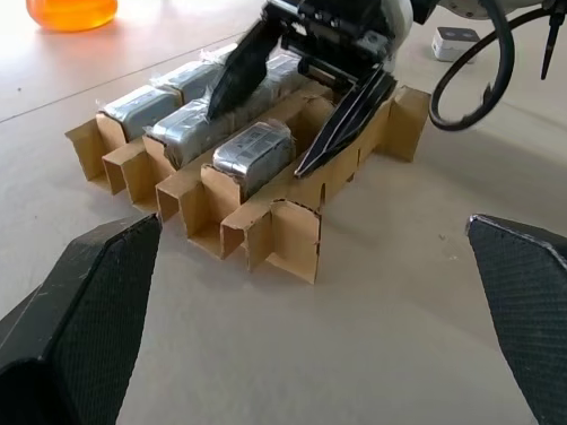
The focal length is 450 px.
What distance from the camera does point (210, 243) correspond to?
233mm

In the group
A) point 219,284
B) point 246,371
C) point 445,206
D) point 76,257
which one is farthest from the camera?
point 445,206

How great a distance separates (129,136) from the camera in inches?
10.00

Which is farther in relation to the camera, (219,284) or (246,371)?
(219,284)

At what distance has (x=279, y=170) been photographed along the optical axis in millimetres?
240

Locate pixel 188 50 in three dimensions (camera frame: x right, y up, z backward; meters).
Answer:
(-0.095, 0.162, -0.435)

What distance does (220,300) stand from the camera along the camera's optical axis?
0.676 feet

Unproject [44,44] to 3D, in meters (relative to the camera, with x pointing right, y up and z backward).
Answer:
(-0.240, 0.169, -0.429)

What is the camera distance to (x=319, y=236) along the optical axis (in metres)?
0.20

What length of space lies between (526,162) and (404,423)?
0.22 meters

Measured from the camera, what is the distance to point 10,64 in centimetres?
39.1

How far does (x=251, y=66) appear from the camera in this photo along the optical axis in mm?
255

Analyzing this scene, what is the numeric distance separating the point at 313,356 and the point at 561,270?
13.2 centimetres

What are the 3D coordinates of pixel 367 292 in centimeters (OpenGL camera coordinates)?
(4.0, -3.8, -21.4)

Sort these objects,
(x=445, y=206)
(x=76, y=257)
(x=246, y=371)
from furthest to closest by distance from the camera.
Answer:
(x=445, y=206), (x=246, y=371), (x=76, y=257)

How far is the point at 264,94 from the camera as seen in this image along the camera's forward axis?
0.28 meters

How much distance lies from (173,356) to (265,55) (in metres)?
0.17

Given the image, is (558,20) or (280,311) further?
(558,20)

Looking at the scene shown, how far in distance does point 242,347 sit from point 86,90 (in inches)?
10.86

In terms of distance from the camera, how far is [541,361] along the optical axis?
7.6cm

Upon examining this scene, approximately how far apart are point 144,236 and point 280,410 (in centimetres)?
10.9

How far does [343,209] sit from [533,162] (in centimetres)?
14.8

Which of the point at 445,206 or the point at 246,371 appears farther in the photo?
the point at 445,206
